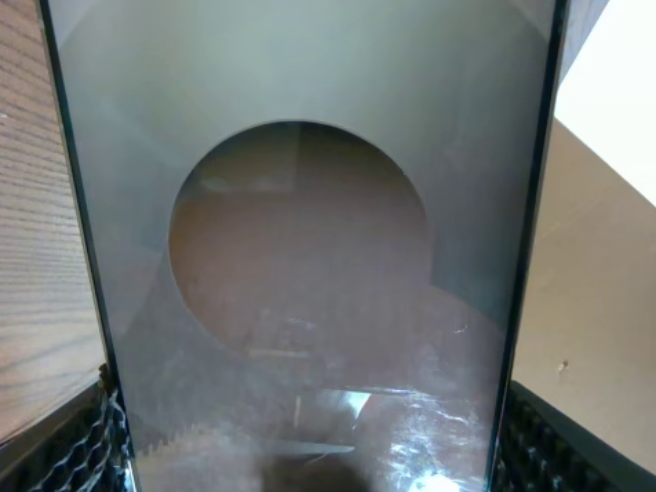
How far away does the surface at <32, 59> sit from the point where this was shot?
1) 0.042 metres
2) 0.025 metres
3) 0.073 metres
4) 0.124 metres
4)

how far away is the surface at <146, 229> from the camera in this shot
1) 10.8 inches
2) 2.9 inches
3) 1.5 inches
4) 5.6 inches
2)

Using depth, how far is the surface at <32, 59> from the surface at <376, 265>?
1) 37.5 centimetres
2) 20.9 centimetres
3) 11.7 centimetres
3)

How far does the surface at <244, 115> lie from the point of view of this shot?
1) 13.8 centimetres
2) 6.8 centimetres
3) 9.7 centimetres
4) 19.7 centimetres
2)

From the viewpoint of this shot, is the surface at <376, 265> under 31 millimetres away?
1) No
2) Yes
1)

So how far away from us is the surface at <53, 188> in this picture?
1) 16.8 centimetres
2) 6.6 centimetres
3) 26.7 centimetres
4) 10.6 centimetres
1)

